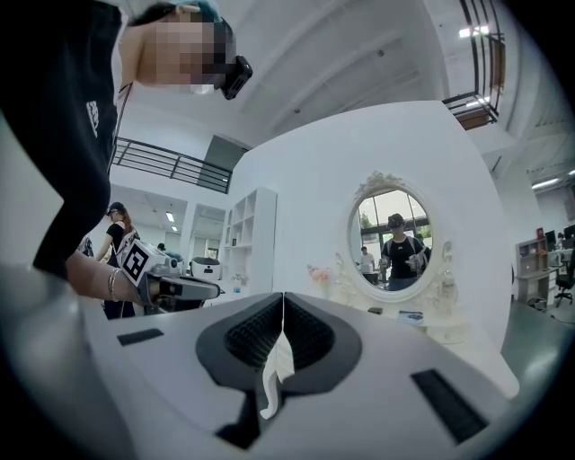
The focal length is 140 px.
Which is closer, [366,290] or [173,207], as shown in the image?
[366,290]

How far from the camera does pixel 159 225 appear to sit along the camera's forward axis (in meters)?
4.472

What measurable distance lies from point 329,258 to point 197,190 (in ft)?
12.068

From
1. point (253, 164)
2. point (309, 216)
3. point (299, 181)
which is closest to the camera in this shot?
point (309, 216)

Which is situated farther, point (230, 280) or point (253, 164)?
point (253, 164)

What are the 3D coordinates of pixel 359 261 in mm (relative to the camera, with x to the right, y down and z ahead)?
(437, 206, 732)

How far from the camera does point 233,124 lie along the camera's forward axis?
396.8cm

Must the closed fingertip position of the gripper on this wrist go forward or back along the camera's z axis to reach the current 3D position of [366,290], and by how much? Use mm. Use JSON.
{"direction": "forward", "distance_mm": 520}

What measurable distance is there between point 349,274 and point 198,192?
380.3cm

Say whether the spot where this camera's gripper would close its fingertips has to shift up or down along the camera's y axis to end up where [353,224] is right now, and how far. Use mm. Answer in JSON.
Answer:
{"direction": "up", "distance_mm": 73}

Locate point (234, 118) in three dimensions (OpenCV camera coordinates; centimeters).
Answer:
(-181.2, -387.3, 386.7)

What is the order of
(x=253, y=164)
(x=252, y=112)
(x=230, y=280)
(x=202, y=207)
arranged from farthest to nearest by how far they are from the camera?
(x=252, y=112)
(x=202, y=207)
(x=253, y=164)
(x=230, y=280)

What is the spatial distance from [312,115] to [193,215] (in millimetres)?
4757

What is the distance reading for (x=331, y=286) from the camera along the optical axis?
811 millimetres

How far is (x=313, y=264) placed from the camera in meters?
0.974

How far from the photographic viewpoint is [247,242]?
148.9cm

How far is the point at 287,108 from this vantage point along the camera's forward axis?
11.830 ft

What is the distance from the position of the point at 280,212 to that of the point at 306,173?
480mm

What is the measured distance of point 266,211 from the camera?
144.3 cm

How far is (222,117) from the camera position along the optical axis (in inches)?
145.05

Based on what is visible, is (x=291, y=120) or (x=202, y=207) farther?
(x=291, y=120)

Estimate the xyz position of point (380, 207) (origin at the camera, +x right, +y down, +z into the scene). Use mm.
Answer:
(549, -112, 691)

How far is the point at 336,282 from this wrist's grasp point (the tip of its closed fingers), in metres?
0.803

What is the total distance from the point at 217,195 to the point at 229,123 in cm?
281.9

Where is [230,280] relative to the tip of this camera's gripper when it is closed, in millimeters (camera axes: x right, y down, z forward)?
(-701, 629, 1480)

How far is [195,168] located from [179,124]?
1960 mm

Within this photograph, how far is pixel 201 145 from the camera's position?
3.630 metres
